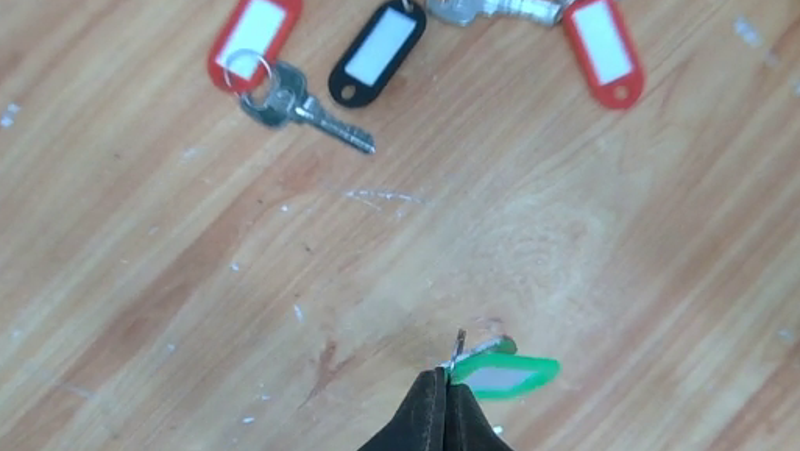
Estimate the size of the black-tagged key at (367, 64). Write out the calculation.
Actual size: about 4.8 cm
Edge pixels: (339, 104), (414, 2)
Size in pixels = sqrt((414 - 339)^2 + (104 - 2)^2) = 127 px
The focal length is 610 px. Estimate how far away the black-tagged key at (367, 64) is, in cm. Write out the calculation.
Distance = focal length * actual size / size in pixels = 610 * 4.8 / 127 = 23.1 cm
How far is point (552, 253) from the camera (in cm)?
24.3
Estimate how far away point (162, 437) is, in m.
0.23
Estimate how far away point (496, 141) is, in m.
0.24
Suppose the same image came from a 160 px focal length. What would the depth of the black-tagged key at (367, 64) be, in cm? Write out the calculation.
Distance = focal length * actual size / size in pixels = 160 * 4.8 / 127 = 6.0 cm
